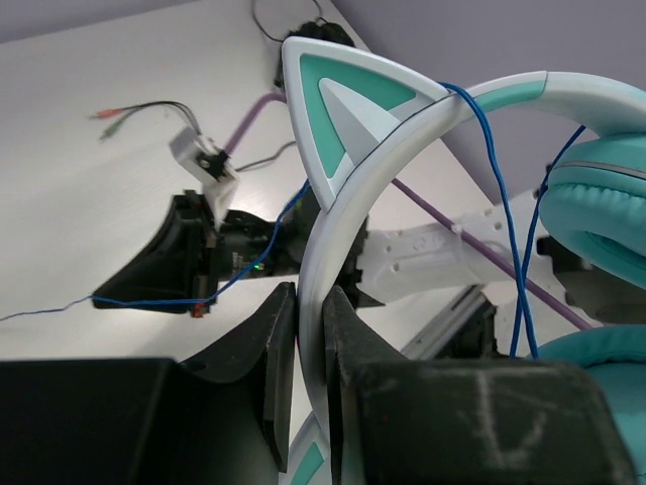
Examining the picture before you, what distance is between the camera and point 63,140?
1.755 feet

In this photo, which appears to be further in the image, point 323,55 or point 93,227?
point 93,227

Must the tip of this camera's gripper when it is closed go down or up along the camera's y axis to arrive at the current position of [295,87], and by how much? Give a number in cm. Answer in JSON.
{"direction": "up", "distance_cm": 6.4}

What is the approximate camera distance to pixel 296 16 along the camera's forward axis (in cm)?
77.8

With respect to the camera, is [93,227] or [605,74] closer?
[93,227]

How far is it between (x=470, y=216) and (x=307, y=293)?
0.805ft

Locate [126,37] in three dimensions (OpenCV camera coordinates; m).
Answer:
(-0.319, -0.336, 0.625)

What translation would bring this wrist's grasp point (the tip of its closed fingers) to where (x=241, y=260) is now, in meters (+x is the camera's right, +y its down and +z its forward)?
(-0.070, -0.005, 0.207)

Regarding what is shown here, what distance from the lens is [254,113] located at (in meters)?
0.65

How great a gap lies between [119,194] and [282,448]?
0.53 metres

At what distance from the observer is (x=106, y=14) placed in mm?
622

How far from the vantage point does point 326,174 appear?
0.12 metres

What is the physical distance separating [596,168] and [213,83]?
640 mm

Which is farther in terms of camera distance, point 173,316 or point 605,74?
point 605,74

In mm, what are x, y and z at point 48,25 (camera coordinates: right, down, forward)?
(-411, -329, 580)

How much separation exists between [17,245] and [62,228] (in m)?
0.05

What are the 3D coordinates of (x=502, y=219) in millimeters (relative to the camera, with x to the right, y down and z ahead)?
(138, -22, 308)

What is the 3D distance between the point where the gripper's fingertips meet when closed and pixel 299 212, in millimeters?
184

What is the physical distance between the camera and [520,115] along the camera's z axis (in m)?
0.69

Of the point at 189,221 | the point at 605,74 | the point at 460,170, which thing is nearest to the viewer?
the point at 189,221

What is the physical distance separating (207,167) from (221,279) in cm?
10.3

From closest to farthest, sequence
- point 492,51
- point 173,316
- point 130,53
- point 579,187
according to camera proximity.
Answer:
point 579,187 → point 173,316 → point 130,53 → point 492,51

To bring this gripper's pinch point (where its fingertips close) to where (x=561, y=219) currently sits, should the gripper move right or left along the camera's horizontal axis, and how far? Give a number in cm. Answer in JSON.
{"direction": "right", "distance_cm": 9.6}

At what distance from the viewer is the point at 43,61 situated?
0.56 metres

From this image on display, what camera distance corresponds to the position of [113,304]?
347 millimetres

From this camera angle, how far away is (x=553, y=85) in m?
0.12

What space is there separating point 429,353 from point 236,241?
397mm
